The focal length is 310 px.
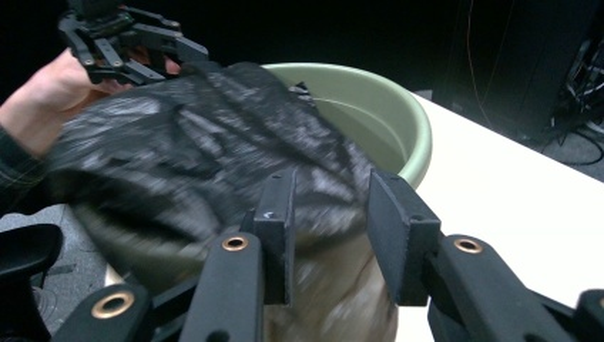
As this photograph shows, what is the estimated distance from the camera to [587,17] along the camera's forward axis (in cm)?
115.2

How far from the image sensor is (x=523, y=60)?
1349mm

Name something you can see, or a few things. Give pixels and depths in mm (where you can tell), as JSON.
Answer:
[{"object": "film", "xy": [200, 150]}, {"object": "bin", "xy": [369, 107], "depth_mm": 254}]

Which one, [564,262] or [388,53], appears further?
[388,53]

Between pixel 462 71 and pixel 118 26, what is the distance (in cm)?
161.4

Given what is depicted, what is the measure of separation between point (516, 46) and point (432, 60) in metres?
0.353

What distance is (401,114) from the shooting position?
220mm

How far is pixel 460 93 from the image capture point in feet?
5.274

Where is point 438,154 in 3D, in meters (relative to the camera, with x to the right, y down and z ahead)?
(0.211, -0.025, 0.477)

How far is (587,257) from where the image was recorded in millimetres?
316

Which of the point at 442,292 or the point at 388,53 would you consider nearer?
the point at 442,292

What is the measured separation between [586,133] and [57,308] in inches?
97.85

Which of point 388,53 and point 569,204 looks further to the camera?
point 388,53

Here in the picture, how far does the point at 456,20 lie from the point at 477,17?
9.9cm

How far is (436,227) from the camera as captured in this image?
0.070 metres

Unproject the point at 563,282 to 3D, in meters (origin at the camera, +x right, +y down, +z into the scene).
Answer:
(0.253, 0.108, 0.298)

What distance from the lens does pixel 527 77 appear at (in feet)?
4.514

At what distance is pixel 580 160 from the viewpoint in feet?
4.702
